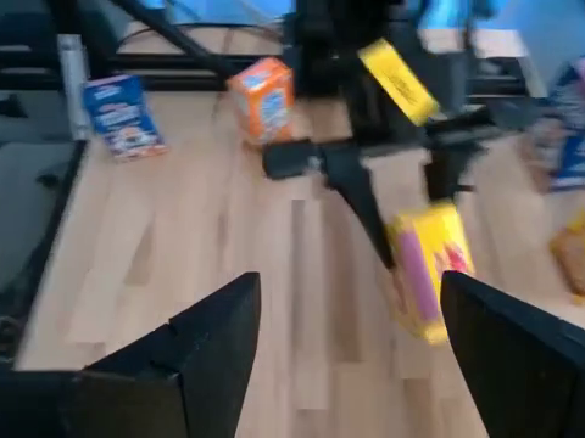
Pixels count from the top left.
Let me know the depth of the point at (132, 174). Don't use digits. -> sixty-one centimetres
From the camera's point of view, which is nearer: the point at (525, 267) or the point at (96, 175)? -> the point at (525, 267)
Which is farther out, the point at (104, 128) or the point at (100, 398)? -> the point at (104, 128)
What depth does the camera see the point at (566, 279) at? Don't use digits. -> thirty-six centimetres
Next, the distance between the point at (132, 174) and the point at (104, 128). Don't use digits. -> eight centimetres
